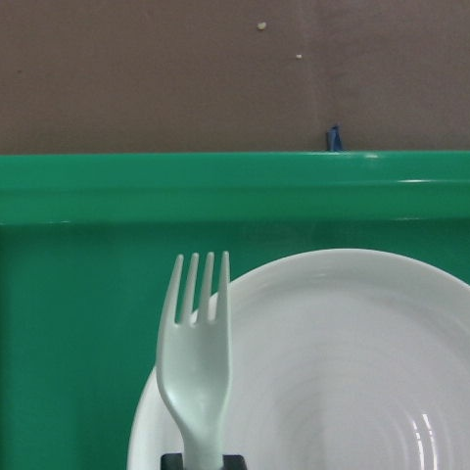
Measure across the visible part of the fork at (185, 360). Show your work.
Actual size ≈ 2.4 cm
Opposite edges: (156, 360), (231, 360)
Apparent size = 231 − 156 = 75 px
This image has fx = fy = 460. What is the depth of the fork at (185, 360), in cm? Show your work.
Distance = focal length × actual size ÷ apparent size = 460 × 2.4 ÷ 75 = 14.7 cm
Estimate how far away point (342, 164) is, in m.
0.186
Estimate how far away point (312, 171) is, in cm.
18.6
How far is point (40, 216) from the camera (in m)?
0.200
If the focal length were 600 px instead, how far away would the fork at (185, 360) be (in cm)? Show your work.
Distance = focal length × actual size ÷ apparent size = 600 × 2.4 ÷ 75 = 19.2 cm
